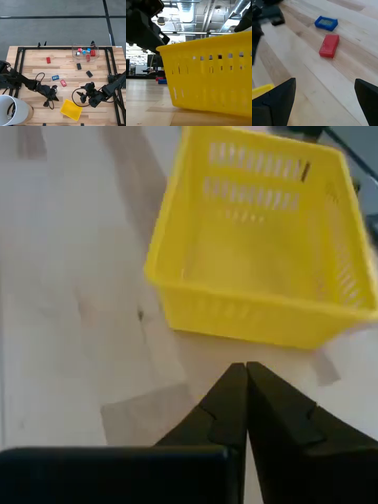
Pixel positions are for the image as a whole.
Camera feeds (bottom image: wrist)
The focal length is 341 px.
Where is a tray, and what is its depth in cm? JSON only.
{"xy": [257, 243], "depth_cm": 26.0}
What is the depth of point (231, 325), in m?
0.190
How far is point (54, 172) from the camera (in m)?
0.274
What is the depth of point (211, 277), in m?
0.231
